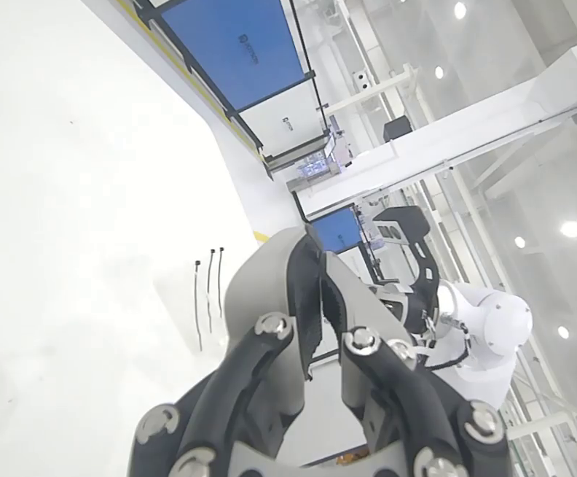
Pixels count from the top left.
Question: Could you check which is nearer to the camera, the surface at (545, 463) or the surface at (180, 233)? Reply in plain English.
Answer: It looks like the surface at (180, 233) is nearer.

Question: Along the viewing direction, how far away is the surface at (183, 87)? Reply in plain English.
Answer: It's 7.6 ft away.

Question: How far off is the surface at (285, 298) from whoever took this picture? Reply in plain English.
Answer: Looks like 0.3 ft.

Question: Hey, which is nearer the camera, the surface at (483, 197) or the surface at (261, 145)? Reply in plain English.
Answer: The surface at (261, 145) is in front.

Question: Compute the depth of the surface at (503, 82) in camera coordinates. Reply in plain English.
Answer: It's 12.7 ft away.

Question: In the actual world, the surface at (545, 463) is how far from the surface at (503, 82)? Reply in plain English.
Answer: The distance is about 18.2 ft.

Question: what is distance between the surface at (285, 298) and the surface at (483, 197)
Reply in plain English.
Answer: Estimated: 19.9 ft.

